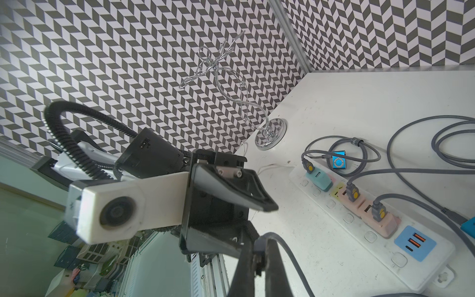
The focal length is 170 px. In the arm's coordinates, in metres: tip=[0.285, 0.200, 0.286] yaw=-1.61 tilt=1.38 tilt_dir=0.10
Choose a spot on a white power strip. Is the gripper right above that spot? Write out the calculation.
White power strip: at (360, 238)
Spot straight below the gripper: below the image
Gap right in the image ≈ 0.045 m
Gap up in the image ≈ 0.095 m
Image right, in the arm's axes = (cos(yaw), sin(yaw)) = (cos(-1.61), sin(-1.61)) = (-0.039, -0.999)
Image up, in the arm's axes = (-sin(yaw), cos(yaw)) = (0.999, -0.039)
Move = gap right × image right + gap up × image up = 0.045 × (-0.039, -0.999) + 0.095 × (0.999, -0.039) = (0.093, -0.049) m
Goal = tip + move = (0.285, 0.200) + (0.093, -0.049) = (0.378, 0.151) m
Distance to move = √(0.093² + (-0.049)²) = 0.105 m
Lined up (within 0.02 m)? 0.105 ≥ 0.02, so no
